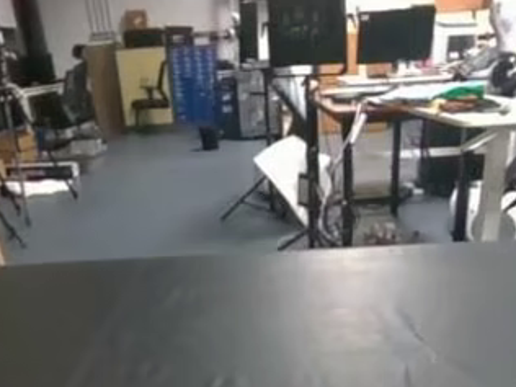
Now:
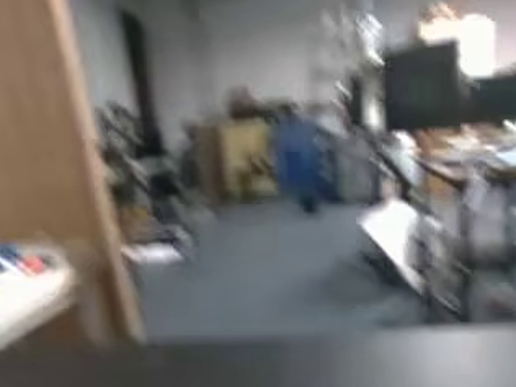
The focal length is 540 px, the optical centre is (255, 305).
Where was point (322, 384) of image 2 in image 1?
[148, 305]
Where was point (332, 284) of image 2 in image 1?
[226, 220]
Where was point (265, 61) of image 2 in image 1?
out of view
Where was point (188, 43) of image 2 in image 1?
out of view
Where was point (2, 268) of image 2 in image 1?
out of view
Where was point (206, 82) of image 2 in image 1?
out of view
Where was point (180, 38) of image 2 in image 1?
out of view
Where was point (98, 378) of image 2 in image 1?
out of view
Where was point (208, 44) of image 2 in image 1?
out of view
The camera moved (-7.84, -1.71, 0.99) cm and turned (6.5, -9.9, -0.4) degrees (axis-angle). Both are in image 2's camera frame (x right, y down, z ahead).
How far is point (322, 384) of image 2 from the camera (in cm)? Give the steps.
Match in image 1: (148, 305)
Lens distortion: small
Without the rotation = (148, 305) rotated by (-6.5, 9.9, 0.4) degrees = (242, 366)
Shift in x = 242 - 322 = -80 px
Pixels from centre = 242 - 255 = -13 px
Depth = (focal length · move right - pixels from centre · move ahead) / shift = (540 · (-7.84) - (-13) · 0.99) / (-80) = (-4233.6 - (-12.87)) / (-80) = -4220.73 / (-80) = 52.8 cm
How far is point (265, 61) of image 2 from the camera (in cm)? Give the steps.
Match in image 1: out of view, so can't triangulate
Depth ≈ 623.6 cm
